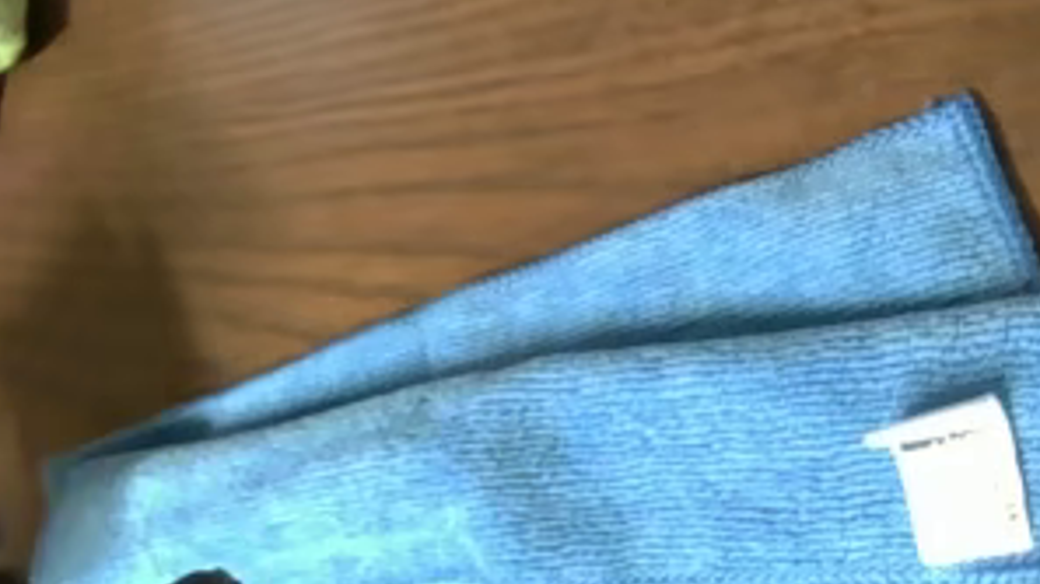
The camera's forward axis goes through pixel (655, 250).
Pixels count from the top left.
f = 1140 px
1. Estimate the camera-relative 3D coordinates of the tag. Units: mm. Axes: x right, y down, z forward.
(52, 41, 198)
